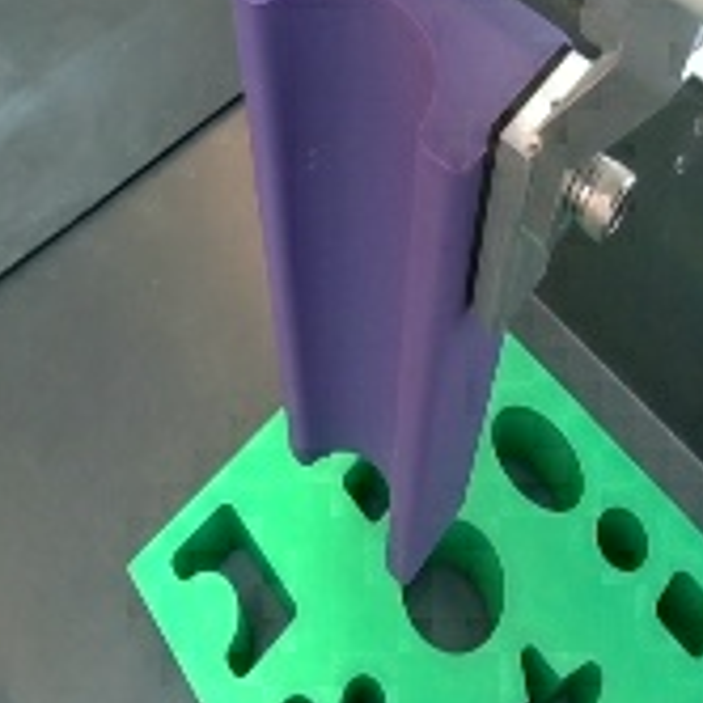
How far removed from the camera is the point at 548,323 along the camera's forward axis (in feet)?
1.50

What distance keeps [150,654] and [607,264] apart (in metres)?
0.32

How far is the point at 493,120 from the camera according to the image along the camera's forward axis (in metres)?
0.11

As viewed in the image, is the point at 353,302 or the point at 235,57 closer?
the point at 353,302

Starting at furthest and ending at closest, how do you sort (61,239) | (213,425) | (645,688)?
(61,239), (213,425), (645,688)

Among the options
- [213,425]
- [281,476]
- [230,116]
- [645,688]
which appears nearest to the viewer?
[645,688]

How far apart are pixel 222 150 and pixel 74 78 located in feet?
0.39

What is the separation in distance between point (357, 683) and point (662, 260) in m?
0.25

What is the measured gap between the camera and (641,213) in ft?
1.27

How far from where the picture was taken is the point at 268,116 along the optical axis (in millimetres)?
138

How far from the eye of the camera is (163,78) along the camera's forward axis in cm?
52.5

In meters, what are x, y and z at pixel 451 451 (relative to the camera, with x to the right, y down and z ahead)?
(0.026, 0.020, 0.176)

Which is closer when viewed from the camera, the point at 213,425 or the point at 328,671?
the point at 328,671

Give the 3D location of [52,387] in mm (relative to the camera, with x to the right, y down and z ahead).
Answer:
(-200, 18, 442)

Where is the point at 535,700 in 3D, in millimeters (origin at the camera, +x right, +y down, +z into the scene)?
(94, 133, 340)

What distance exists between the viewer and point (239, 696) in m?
0.31

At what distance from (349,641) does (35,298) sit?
0.30m

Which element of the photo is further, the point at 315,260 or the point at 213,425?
the point at 213,425

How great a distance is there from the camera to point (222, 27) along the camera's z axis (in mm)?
549

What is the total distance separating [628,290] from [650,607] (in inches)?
5.95

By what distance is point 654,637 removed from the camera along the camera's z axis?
32.2 cm

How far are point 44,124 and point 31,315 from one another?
11.0 cm

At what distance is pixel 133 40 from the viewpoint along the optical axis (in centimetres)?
51.3
